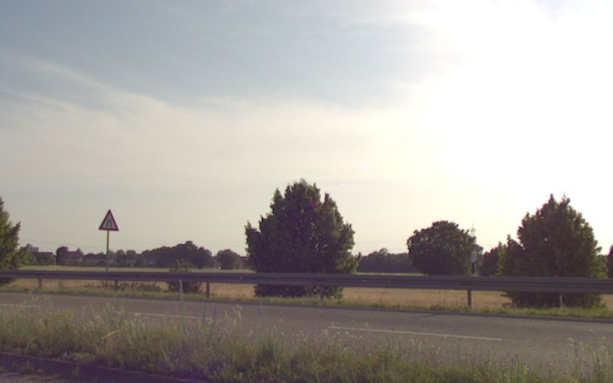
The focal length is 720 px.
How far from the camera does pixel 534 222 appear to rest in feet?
109

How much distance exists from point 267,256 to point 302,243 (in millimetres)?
1694

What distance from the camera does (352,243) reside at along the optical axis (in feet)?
104

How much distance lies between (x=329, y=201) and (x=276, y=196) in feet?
7.66

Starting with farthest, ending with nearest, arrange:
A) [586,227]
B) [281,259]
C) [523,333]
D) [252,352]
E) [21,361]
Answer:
[586,227] > [281,259] > [523,333] > [21,361] > [252,352]

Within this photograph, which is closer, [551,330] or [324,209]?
[551,330]

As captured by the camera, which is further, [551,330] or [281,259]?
[281,259]

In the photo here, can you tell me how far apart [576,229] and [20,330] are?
28606mm

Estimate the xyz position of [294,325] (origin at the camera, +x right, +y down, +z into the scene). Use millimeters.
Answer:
(-231, 2487, 13576)

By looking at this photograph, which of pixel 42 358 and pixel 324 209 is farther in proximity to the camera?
pixel 324 209

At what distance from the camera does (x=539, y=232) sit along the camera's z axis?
33.0 m

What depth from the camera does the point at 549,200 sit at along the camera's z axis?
33902mm

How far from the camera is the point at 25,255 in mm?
37030

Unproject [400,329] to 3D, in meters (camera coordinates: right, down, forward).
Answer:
(1.63, 2.38, 12.78)

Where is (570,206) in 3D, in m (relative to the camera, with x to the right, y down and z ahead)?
(11.83, 0.75, 33.67)

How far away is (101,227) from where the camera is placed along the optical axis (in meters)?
24.4

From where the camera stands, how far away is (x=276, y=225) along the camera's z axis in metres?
30.7

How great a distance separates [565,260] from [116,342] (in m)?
26.8

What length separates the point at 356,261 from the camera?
103 feet

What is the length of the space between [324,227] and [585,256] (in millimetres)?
11466

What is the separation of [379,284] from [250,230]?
46.7ft

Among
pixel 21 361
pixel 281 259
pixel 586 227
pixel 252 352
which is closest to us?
pixel 252 352

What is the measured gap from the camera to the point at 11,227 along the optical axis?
3760 centimetres
